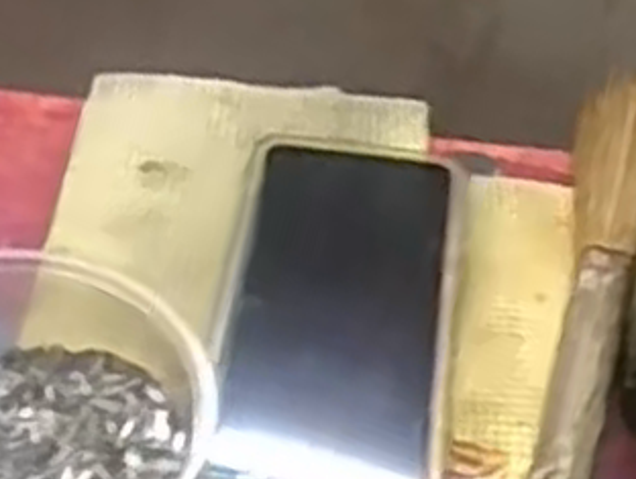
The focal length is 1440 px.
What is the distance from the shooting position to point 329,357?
0.462 m

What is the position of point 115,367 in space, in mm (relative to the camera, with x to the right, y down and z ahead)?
(-62, 39, 436)

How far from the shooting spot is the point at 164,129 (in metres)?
0.544

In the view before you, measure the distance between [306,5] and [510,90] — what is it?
0.111 metres

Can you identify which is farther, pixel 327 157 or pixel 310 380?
pixel 327 157

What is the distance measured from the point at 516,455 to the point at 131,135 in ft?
0.643

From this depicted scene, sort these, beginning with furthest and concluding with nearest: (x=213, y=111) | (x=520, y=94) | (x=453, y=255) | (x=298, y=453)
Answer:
(x=520, y=94) > (x=213, y=111) > (x=453, y=255) > (x=298, y=453)

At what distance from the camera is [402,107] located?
0.560 meters

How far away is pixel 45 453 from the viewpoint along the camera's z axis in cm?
40.7

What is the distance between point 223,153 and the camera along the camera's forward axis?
54.1 cm

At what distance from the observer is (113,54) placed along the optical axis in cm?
73.6

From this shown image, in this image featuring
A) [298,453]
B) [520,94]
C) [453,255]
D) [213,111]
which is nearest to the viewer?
[298,453]

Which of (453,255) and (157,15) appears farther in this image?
(157,15)

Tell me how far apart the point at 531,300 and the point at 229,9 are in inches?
11.67

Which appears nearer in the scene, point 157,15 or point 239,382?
point 239,382

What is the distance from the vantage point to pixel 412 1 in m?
0.707

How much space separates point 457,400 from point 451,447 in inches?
0.92

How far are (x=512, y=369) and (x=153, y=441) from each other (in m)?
0.131

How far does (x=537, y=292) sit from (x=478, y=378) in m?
0.044

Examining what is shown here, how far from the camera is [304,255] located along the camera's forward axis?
489 mm

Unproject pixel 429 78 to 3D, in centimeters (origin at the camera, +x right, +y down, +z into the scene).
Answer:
(5.5, -8.0, 72.3)

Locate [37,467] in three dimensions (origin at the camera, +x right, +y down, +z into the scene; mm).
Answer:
(-79, 64, 403)

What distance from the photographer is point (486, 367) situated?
18.70 inches
